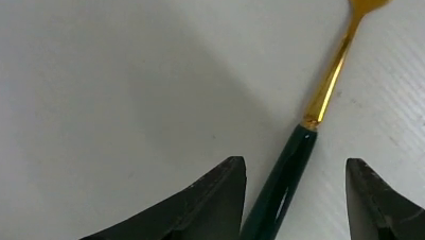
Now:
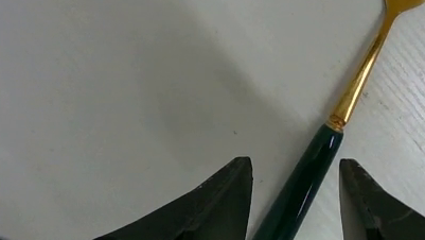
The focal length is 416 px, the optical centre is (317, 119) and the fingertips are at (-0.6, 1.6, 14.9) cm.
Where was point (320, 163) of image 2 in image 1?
[296, 163]
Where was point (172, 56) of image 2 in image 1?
[156, 63]
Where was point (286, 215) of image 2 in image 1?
[268, 215]
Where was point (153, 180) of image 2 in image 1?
[140, 183]
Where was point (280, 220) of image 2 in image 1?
[262, 220]
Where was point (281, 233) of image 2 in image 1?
[263, 233]
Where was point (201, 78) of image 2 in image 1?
[184, 82]
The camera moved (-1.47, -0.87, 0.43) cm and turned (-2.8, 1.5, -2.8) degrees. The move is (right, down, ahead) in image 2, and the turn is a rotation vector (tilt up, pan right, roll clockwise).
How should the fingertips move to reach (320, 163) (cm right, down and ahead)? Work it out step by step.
Same point in image 1: (296, 163)
Lens distortion: small
Without the rotation = (296, 163) rotated by (2.8, -1.5, 2.8) degrees = (284, 141)
Parallax in x = 284 − 320 = -36 px
Pixels from centre = 284 − 317 = -33 px
Depth = (focal length × move right − pixels from centre × move ahead) ÷ parallax = (416 × (-1.47) − (-33) × 0.43) ÷ (-36) = (-611.52 − (-14.19)) ÷ (-36) = -597.33 ÷ (-36) = 16.6 cm
Right of the camera = (x − centre x) × depth ÷ focal length = (320 − 317) × 16.6 ÷ 416 = 0.1 cm
Down from the camera = (y − centre y) × depth ÷ focal length = (163 − 119) × 16.6 ÷ 416 = 1.8 cm
From the fingertips = (right, down, depth) − fingertips = (0.1, 1.8, 16.6) − (-0.6, 1.6, 14.9) = (0.7, 0.2, 1.7) cm
Would the fingertips close on that exact spot? maybe
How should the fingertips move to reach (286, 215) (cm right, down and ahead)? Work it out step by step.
Same point in image 1: (268, 215)
Lens distortion: small
Without the rotation = (268, 215) rotated by (2.8, -1.5, 2.8) degrees = (253, 191)
Parallax in x = 253 − 286 = -33 px
Pixels from centre = 253 − 317 = -64 px
Depth = (focal length × move right − pixels from centre × move ahead) ÷ parallax = (416 × (-1.47) − (-64) × 0.43) ÷ (-33) = (-611.52 − (-27.52)) ÷ (-33) = -584 ÷ (-33) = 17.7 cm
Right of the camera = (x − centre x) × depth ÷ focal length = (286 − 317) × 17.7 ÷ 416 = -1.3 cm
Down from the camera = (y − centre y) × depth ÷ focal length = (215 − 119) × 17.7 ÷ 416 = 4.1 cm
From the fingertips = (right, down, depth) − fingertips = (-1.3, 4.1, 17.7) − (-0.6, 1.6, 14.9) = (-0.7, 2.5, 2.8) cm
Would the fingertips close on that exact spot? no
